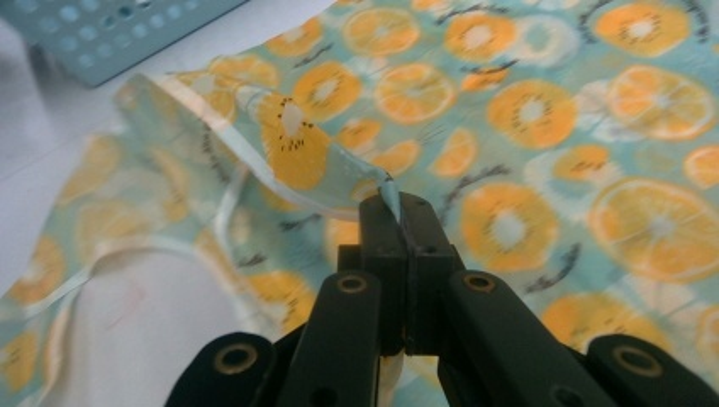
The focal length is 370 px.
What distance separates point 63,351 from the camera? Measure in millimetres.
Roughly 193 mm

For my depth test, please say which of point 139,29 and point 224,217 is the farther object.
Point 139,29

Work out how far point 131,16 is from the camera's viewpoint. Measure in millimetres.
Roughly 266 mm

Find the depth of point 51,89. Measure in millimetres.
Roughly 298 mm

